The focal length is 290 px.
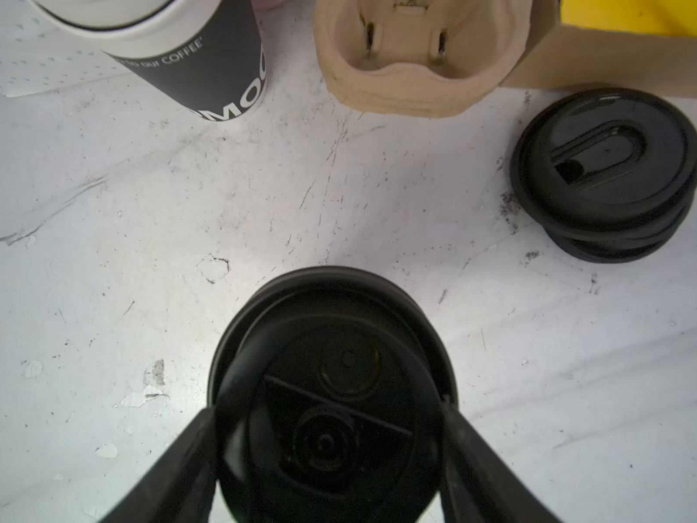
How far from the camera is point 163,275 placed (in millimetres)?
210

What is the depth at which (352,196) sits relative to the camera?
210 mm

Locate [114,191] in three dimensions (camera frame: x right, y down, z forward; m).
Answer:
(-0.179, -0.051, 0.208)

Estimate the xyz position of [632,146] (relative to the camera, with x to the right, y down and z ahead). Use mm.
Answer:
(159, -61, 178)

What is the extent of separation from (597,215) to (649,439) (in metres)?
0.152

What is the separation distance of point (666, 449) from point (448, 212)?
20.5 centimetres

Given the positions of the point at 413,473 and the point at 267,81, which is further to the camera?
the point at 267,81

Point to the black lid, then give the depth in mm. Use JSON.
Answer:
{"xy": [332, 312], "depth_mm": 86}

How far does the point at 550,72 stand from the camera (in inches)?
7.46

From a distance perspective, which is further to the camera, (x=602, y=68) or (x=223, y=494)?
(x=602, y=68)

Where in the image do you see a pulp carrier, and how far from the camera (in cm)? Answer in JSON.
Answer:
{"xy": [417, 68], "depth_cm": 14.8}

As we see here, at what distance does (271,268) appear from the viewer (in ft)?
0.692

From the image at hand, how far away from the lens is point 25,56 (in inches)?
6.65

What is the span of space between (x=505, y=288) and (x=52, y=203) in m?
0.344

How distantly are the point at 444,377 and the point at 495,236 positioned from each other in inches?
5.65

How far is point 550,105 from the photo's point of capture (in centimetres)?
20.0

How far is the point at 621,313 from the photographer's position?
0.215 m

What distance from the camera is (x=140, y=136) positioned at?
0.681ft

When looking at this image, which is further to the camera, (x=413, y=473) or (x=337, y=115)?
(x=337, y=115)
